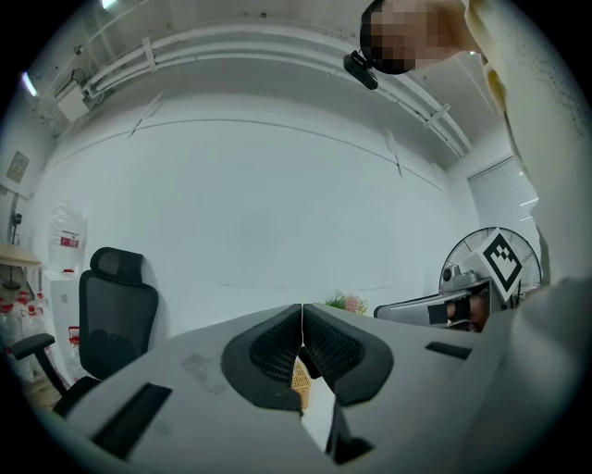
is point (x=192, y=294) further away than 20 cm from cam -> yep
